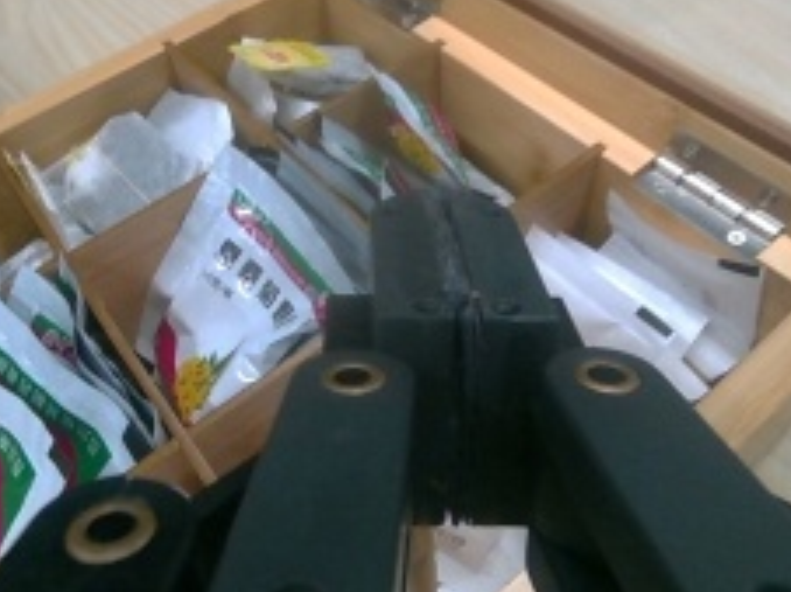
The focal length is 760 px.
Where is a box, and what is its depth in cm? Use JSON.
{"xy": [579, 103], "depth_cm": 23.5}
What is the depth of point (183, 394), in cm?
20.6
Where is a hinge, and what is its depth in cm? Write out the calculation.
Location: (722, 197)
Edges: (658, 158), (780, 234)
Size in pixels = sqrt((780 - 658)^2 + (234 - 158)^2) = 144 px
Actual size ≈ 3.7 cm
Depth = focal length * actual size / size in pixels = 760 * 3.7 / 144 = 19.5 cm
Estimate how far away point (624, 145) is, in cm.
22.2
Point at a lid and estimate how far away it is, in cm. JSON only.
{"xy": [736, 43], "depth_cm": 20.9}
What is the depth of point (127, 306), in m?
0.23
